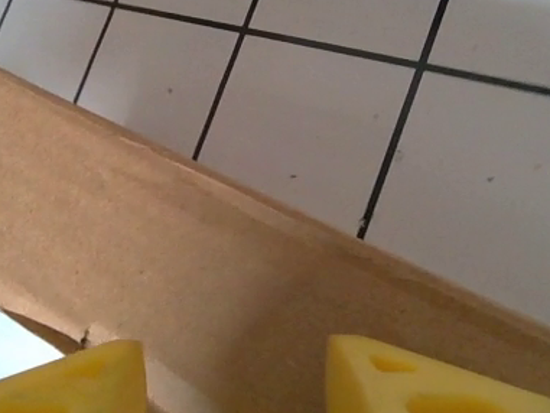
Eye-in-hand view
(1) i need the depth for the spot at (x=390, y=353)
Solution: 3.4 in.
(2) how far away is the spot at (x=195, y=221) from the spot at (x=430, y=81)
Solution: 7.3 in.
(3) Find the distance between the spot at (x=267, y=124) and the camera.
Solution: 11.6 in.
